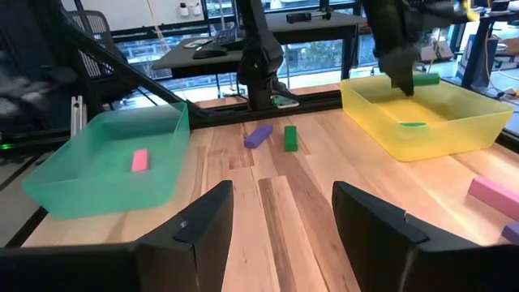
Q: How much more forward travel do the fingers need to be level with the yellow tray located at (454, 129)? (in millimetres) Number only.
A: 283
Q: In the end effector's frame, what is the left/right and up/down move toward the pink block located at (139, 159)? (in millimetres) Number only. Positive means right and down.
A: [-231, 127]
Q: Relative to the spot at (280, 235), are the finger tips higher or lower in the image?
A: Higher
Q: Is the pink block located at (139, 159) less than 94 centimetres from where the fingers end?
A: Yes
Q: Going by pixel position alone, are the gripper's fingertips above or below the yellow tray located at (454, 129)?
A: Below
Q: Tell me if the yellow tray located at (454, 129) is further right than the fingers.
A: Yes
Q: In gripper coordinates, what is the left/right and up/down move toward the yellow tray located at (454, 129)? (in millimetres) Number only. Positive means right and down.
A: [273, 59]
